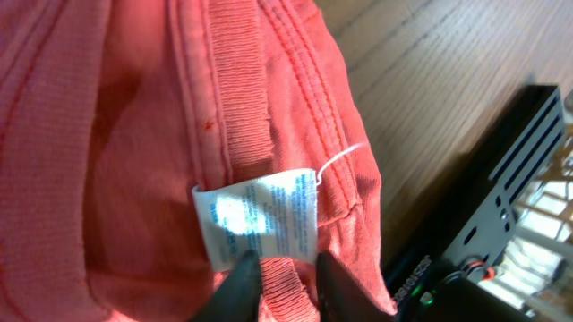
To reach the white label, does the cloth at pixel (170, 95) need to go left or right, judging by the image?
right
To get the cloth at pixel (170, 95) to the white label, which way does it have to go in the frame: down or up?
down
